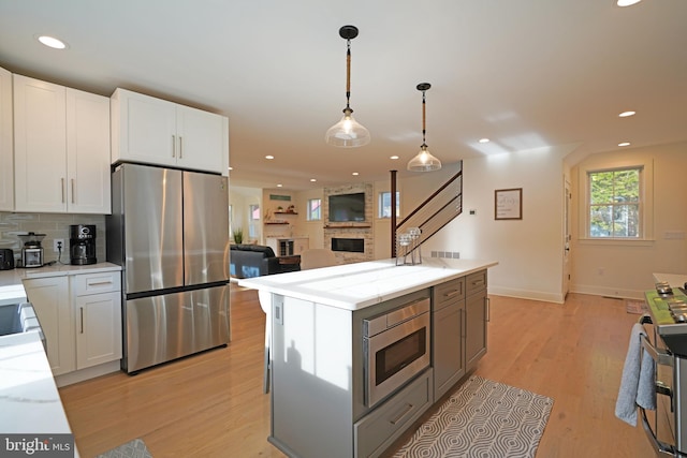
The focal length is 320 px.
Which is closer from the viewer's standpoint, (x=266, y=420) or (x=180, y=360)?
(x=266, y=420)

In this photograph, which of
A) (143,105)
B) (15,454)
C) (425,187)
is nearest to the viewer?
(15,454)

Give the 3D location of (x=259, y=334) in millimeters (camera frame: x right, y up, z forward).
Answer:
(-967, -1208, 3635)

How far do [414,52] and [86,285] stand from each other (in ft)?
10.2

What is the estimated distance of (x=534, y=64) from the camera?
2.42m

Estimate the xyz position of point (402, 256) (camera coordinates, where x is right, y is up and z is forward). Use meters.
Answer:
(0.55, -0.26, 2.98)

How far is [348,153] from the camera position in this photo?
550 cm

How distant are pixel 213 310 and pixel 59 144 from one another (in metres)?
1.90

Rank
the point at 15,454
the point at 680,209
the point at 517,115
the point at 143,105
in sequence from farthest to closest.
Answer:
the point at 680,209
the point at 517,115
the point at 143,105
the point at 15,454

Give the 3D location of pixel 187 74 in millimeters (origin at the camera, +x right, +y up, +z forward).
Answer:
(-1264, 1251, 2562)

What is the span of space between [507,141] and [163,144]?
4405 millimetres

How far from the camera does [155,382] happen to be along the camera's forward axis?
2547mm

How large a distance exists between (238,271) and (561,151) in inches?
249

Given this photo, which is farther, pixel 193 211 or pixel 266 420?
pixel 193 211

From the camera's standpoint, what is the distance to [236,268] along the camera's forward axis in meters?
6.87

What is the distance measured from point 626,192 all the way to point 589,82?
370cm

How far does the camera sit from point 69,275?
246cm

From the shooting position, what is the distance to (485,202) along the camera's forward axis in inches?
225

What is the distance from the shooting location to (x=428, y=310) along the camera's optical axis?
78.3 inches

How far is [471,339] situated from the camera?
255 cm

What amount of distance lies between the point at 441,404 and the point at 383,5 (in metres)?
2.58

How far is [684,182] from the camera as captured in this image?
4699 millimetres

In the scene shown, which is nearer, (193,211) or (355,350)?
(355,350)
